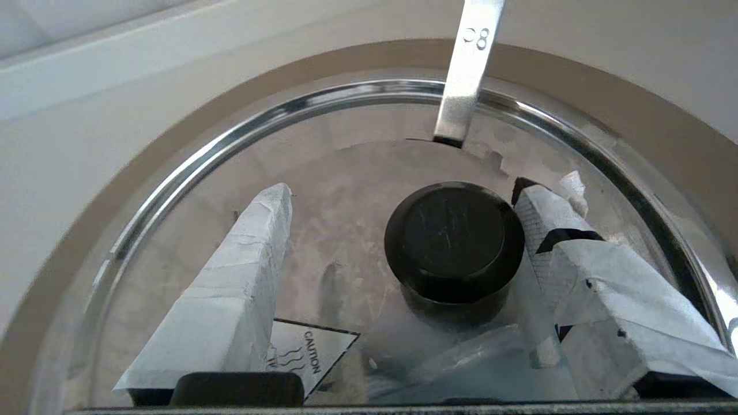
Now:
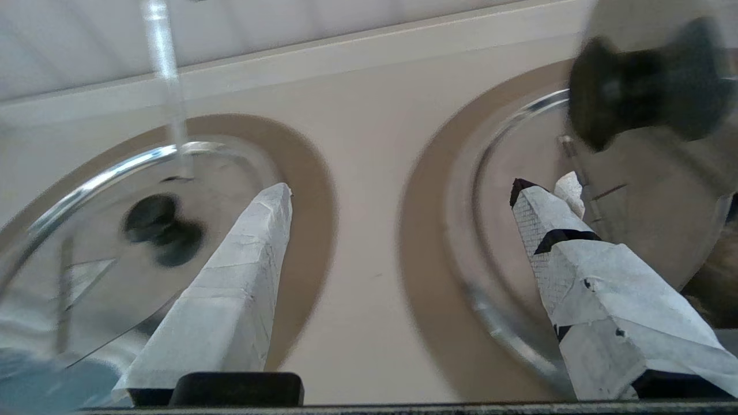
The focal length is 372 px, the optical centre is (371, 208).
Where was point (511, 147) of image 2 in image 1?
[167, 206]
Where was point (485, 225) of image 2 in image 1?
[102, 354]
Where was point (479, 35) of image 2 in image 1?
[155, 36]
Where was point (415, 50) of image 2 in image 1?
[76, 68]
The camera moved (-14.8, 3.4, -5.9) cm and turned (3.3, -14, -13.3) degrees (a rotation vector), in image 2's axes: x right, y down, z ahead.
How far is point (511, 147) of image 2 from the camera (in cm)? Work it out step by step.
In image 1: (167, 206)
Lens distortion: small
Without the rotation = (167, 206) rotated by (-3.3, 14, 13.3) degrees = (276, 194)
Parallax in x = 276 − 511 = -235 px
Pixels from centre = 276 − 371 = -95 px
Depth = (focal length × move right − pixels from centre × move ahead) / parallax = (372 × (-14.8) − (-95) × (-5.9)) / (-235) = (-5505.6 − 560.5) / (-235) = -6066.1 / (-235) = 25.8 cm
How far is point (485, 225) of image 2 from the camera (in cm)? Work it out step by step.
In image 1: (102, 354)
Lens distortion: small
Without the rotation = (102, 354) rotated by (-3.3, 14, 13.3) degrees = (194, 308)
Parallax in x = 194 − 485 = -291 px
Pixels from centre = 194 − 371 = -177 px
Depth = (focal length × move right − pixels from centre × move ahead) / parallax = (372 × (-14.8) − (-177) × (-5.9)) / (-291) = (-5505.6 − 1044.3) / (-291) = -6549.9 / (-291) = 22.5 cm
